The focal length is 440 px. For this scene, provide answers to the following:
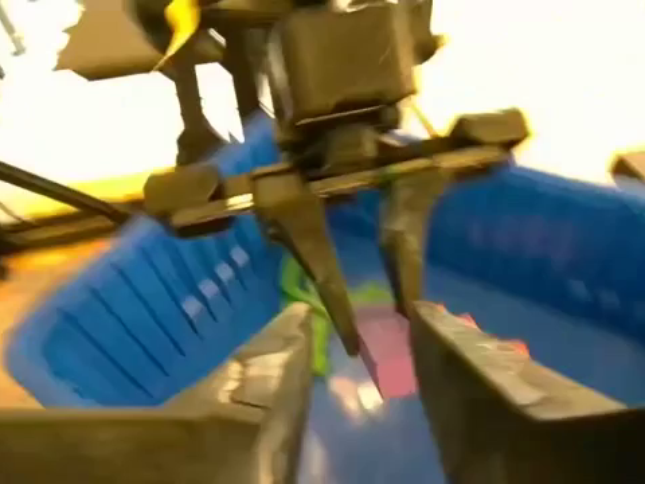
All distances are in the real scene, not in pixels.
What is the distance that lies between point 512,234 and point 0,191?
2.643ft

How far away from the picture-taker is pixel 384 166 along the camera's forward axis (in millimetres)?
219

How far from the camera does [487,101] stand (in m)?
1.017

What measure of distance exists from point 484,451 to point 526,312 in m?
0.547

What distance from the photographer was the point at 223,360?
567 mm

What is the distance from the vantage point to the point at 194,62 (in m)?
0.538

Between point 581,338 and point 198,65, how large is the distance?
581mm

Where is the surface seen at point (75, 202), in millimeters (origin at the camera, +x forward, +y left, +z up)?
(686, 392, 63)

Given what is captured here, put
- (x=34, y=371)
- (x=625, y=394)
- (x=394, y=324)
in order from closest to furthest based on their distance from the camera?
(x=394, y=324)
(x=34, y=371)
(x=625, y=394)

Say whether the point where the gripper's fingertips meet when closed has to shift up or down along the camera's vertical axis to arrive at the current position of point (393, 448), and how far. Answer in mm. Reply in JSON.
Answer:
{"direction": "down", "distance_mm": 206}

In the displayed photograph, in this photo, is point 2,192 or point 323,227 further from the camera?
point 2,192

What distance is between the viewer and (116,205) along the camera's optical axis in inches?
28.81

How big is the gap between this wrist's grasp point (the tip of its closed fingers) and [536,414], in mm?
57

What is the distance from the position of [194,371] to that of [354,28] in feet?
1.647

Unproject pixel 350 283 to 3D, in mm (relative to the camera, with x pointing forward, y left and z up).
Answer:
(633, -40, -60)

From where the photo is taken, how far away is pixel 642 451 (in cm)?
3.7

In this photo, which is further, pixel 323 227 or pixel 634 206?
pixel 634 206

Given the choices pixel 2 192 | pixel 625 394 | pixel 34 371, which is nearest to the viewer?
pixel 34 371

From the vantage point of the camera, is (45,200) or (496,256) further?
(45,200)

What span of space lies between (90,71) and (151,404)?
69.2cm

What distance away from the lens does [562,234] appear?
1.578 feet

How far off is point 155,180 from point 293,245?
70mm

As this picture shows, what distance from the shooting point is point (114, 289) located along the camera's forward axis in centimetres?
44.7

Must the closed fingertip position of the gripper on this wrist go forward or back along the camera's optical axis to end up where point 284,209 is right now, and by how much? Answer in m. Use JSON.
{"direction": "forward", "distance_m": 0.091}

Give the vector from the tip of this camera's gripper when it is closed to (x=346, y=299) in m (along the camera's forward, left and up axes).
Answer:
(0.096, -0.001, -0.008)

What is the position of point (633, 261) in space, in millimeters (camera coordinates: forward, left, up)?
(456, -330, -21)

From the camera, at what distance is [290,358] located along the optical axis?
2.85 inches
